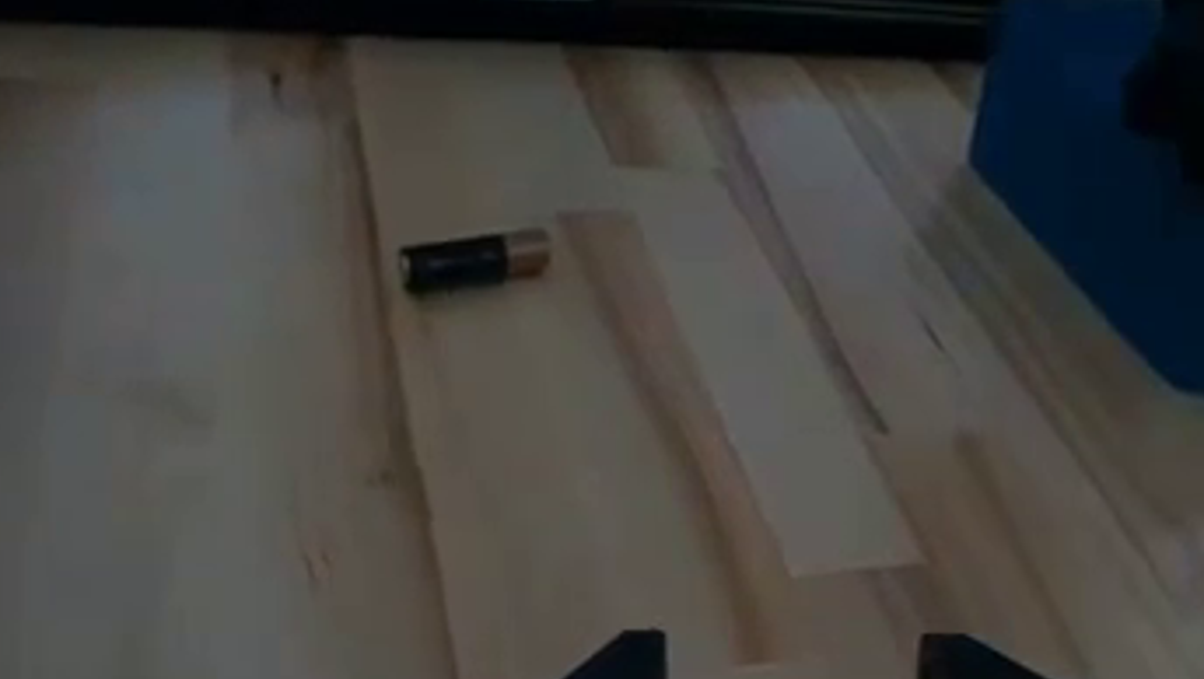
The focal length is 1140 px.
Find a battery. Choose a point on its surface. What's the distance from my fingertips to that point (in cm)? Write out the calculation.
Where the fingertips would meet: pixel (791, 677), depth: about 10.9 cm
Battery: pixel (467, 264), depth: about 36.2 cm
Ahead = object depth - fingertip depth = 36.2 - 10.9 = 25.3 cm
Right of the fingertips: about -7.9 cm
Down from the fingertips: about -8.8 cm
Distance = sqrt(ahead^2 + right^2 + down^2) = sqrt(25.3^2 + (-7.9)^2 + (-8.8)^2) = 27.9 cm
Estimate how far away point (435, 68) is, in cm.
46.2
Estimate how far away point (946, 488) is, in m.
0.343
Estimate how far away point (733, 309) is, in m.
0.385
